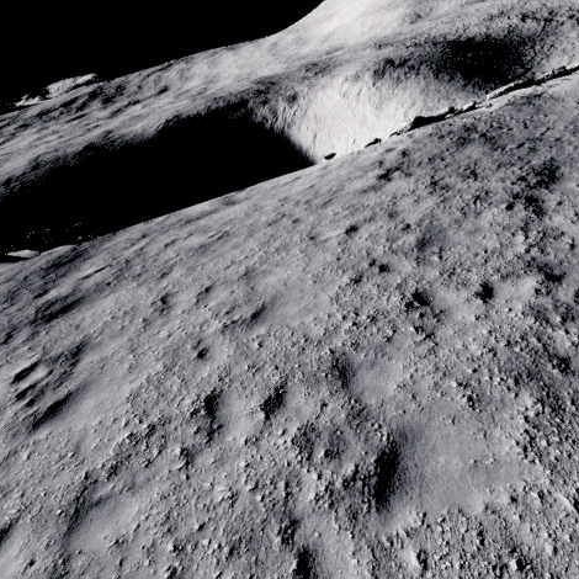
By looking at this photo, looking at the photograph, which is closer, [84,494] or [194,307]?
[84,494]

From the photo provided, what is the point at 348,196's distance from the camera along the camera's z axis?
1250cm

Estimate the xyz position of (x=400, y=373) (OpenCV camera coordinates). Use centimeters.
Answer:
(161, 124, 583)

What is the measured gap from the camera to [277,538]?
4171 mm

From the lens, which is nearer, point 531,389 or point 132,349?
point 531,389

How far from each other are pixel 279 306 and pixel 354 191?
623 cm

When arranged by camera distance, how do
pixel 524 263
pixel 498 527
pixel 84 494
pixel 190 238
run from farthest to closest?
pixel 190 238 > pixel 524 263 > pixel 84 494 > pixel 498 527

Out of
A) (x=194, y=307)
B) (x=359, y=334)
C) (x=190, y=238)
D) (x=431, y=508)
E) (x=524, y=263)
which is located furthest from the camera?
(x=190, y=238)

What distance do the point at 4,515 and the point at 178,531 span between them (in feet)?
8.89

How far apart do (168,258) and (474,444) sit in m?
9.38

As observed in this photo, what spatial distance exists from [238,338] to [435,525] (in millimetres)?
4458

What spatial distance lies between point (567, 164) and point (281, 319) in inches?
348

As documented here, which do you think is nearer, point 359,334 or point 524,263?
point 359,334

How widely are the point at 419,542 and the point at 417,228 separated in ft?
23.5

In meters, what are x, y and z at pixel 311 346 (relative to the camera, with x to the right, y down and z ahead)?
(0.35, 0.99, 6.76)

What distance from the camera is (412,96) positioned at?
73.0m

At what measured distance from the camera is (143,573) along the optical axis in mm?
4119

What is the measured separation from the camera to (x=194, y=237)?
1255 centimetres

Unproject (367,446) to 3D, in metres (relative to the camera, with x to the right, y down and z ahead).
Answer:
(0.96, 1.97, 4.92)

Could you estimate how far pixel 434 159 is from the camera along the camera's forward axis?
13.6 meters

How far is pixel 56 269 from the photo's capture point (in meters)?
13.0

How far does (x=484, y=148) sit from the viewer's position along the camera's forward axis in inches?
526

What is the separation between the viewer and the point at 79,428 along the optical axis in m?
6.24
